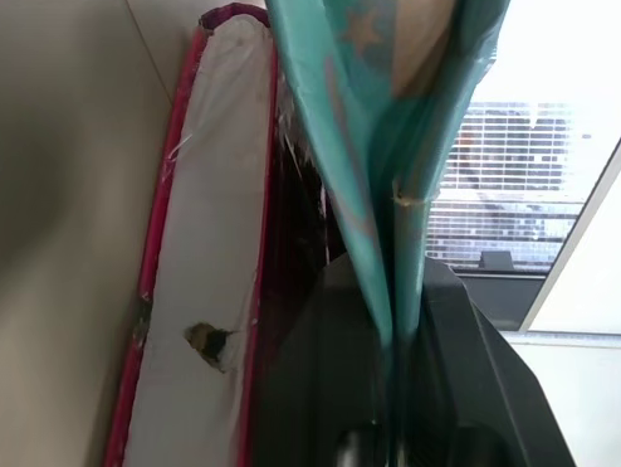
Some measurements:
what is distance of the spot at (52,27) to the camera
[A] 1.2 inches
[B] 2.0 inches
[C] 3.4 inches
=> C
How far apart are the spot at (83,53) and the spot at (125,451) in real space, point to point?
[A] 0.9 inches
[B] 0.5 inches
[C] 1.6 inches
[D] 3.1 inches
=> D
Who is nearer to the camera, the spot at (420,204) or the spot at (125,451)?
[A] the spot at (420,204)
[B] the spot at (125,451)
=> A
